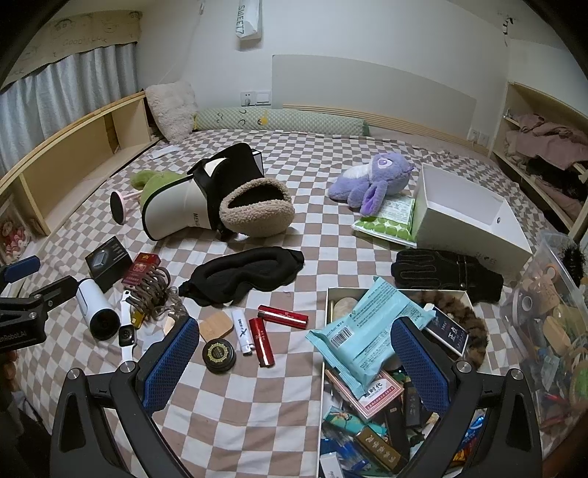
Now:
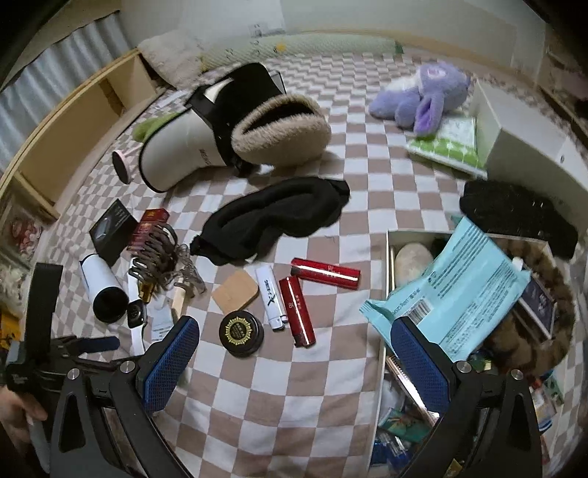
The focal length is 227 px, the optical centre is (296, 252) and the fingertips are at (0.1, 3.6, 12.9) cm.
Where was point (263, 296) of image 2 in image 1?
[236, 330]
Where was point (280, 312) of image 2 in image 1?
[249, 342]
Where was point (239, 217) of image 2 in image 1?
[220, 272]
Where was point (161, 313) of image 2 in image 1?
[151, 338]
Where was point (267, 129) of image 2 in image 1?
[249, 208]
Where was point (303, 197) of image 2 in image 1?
[269, 262]
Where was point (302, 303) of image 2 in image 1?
[265, 336]
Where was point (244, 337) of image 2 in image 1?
[222, 357]
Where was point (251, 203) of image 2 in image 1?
[229, 262]
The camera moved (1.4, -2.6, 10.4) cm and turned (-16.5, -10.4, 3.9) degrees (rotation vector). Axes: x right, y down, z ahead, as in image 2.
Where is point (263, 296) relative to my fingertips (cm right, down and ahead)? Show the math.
Same point in image 1: (236, 330)
Lens distortion: too large to triangulate
Estimated depth: about 25.2 cm
Right of the camera = (x - centre x) * depth / focal length = (263 - 296) * 25.2 / 227 = -3.7 cm
Down from the camera = (y - centre y) * depth / focal length = (296 - 252) * 25.2 / 227 = 4.9 cm
From the fingertips = (right, down, depth) - fingertips = (-3.7, 4.9, 25.2) - (0.1, 3.6, 12.9) = (-3.8, 1.3, 12.3) cm
Would the fingertips close on that exact spot? no
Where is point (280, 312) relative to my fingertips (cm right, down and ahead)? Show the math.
Same point in image 1: (249, 342)
Lens distortion: too large to triangulate
Estimated depth: about 24.0 cm
Right of the camera: about -1.7 cm
Down from the camera: about 6.5 cm
From the fingertips = (right, down, depth) - fingertips = (-1.7, 6.5, 24.0) - (0.1, 3.6, 12.9) = (-1.8, 2.9, 11.1) cm
Would the fingertips close on that exact spot? no
